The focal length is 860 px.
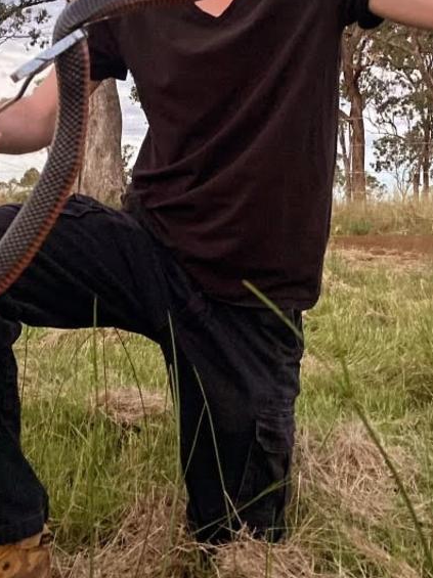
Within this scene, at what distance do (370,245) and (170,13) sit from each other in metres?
8.26

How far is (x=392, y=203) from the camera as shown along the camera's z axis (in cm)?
1258

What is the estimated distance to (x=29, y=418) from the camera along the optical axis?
2871 millimetres

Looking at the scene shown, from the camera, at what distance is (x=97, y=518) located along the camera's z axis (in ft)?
7.41

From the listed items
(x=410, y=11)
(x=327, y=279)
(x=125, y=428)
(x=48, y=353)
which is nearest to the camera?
(x=410, y=11)

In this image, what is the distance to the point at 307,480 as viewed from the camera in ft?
8.12

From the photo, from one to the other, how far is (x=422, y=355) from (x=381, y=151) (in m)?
27.2

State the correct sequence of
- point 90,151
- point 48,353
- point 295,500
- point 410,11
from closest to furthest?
point 410,11 → point 295,500 → point 48,353 → point 90,151

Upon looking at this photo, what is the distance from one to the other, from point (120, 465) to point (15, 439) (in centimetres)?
51

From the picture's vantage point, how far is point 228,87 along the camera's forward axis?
226 centimetres

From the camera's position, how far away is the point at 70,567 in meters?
2.07

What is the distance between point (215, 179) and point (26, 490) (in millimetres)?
909

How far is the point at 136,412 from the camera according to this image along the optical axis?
2949 millimetres

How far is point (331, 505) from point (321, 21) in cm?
128

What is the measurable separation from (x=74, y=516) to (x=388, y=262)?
6.57 metres

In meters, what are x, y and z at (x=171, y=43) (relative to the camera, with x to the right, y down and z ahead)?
(-0.12, -0.67, 2.29)

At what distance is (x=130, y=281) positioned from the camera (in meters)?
2.24

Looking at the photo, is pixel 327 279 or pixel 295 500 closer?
pixel 295 500

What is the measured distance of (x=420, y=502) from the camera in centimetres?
232

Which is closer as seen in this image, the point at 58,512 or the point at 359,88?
the point at 58,512

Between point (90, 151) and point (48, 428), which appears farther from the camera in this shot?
point (90, 151)

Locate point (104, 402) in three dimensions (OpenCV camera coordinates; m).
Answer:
(-0.38, 0.38, 2.91)

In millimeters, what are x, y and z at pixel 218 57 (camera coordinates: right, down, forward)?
(6, -613, 2228)
